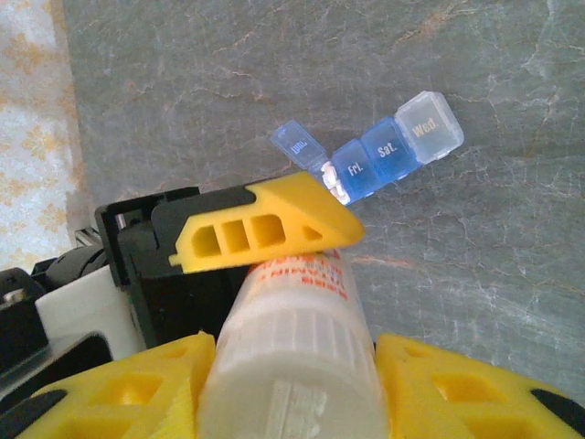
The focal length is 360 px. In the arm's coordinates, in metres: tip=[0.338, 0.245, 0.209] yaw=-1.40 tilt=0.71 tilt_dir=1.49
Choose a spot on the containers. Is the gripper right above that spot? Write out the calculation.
Containers: pixel (384, 156)
Spot straight below the gripper: (297, 350)
Error right in the image ≈ -0.059 m, ignoring height (the point only appears right of the landing spot because of the viewpoint)
Error up in the image ≈ 0.029 m
Image right, in the arm's axes = (cos(yaw), sin(yaw)) = (cos(-1.40), sin(-1.40)) = (0.170, -0.985)
Image up, in the arm's axes = (-sin(yaw), cos(yaw)) = (0.985, 0.170)
Move = error right · image right + error up · image up = -0.059 · (0.170, -0.985) + 0.029 · (0.985, 0.170) = (0.019, 0.063) m
Target = tip + move = (0.338, 0.245) + (0.019, 0.063) = (0.357, 0.308) m
Distance to move = √(0.019² + 0.063²) = 0.066 m
Lined up (within 0.02 m)? 0.066 ≥ 0.02, so no
